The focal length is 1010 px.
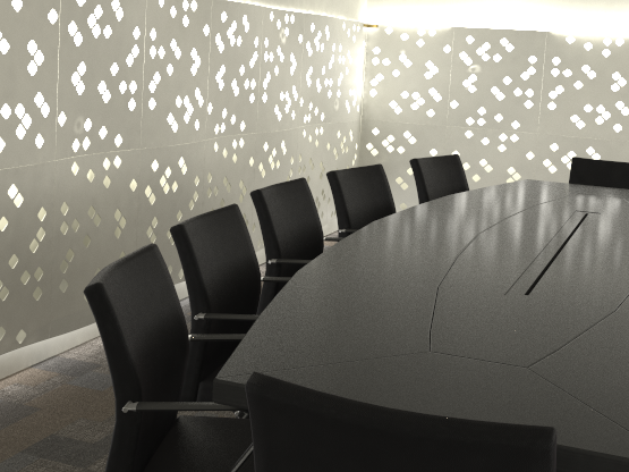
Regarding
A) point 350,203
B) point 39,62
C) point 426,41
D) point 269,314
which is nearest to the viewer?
point 269,314

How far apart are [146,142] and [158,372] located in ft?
7.19

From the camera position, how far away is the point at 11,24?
323cm

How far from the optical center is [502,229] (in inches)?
130

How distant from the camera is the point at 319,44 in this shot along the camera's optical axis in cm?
588

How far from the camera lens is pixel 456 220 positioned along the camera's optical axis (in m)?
3.42

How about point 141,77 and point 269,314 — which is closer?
point 269,314

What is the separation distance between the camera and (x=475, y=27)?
648 centimetres

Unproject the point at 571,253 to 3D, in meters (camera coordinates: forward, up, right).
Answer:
(2.97, -0.05, 0.75)

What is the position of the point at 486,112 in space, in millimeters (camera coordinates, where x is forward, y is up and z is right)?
(6566, 806, 1128)

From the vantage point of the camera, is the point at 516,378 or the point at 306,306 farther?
the point at 306,306

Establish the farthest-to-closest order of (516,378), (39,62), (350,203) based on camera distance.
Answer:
(350,203) > (39,62) > (516,378)

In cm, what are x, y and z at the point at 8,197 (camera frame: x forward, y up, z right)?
(330, 13, -101)

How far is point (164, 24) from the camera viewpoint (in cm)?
418

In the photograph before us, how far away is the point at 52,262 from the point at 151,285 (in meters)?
1.60

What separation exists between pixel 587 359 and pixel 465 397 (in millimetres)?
374

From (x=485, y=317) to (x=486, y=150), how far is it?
4559 millimetres

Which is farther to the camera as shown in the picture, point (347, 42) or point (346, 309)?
point (347, 42)

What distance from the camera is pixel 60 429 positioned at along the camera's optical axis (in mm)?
3120

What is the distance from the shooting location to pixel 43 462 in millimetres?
2875

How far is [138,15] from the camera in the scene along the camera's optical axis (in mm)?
3937

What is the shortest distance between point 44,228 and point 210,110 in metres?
1.45

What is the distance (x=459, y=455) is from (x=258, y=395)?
10.9 inches
